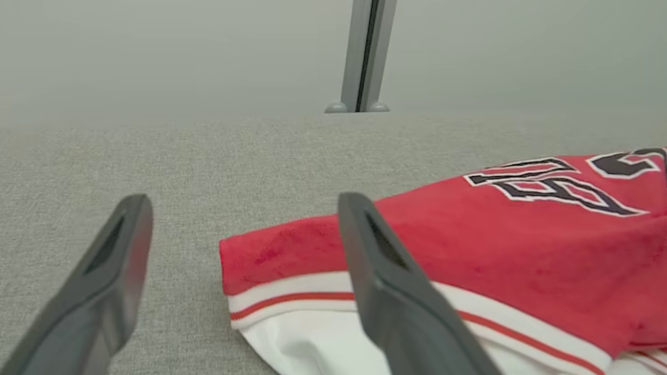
Can you tell if the spot at 349,101 is more than 300 mm away from the camera? (yes/no) Answer: yes
how far away is the spot at 519,217 from the camera in this shot Answer: about 235 mm
Please report the distance between the lens and the spot at 224,136. Answer: about 412 mm
Tell me how far into the scene the spot at 544,183 sits, measured from the camera. Answer: about 259 mm
In terms of depth, which comes first from the camera: the spot at 419,208 or the spot at 66,343? Answer: the spot at 66,343
Can you tell if the spot at 546,295 is more than 400 mm away from the camera? (yes/no) Answer: no
Using depth, how far is the spot at 519,217 from the spot at 544,183? Answer: about 36 mm
What is the distance between the spot at 546,295 and the spot at 66,343, measured point to point? Answer: about 195 mm
